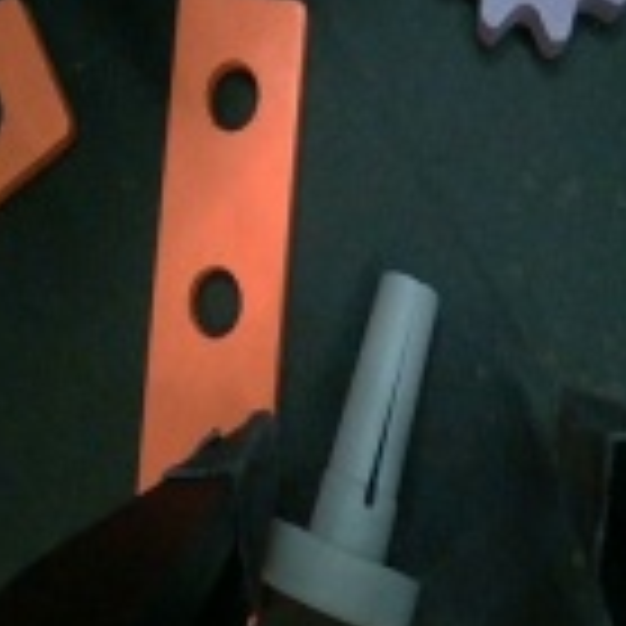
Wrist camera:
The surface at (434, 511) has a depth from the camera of 16.2 cm.
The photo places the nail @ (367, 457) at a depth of 14.8 cm.
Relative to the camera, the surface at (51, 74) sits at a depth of 17.9 cm.
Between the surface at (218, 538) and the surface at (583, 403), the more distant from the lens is the surface at (583, 403).
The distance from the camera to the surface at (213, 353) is 16.8 cm.
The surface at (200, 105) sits 17.2 cm from the camera.
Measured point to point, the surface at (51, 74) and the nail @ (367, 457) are 10.4 cm apart.
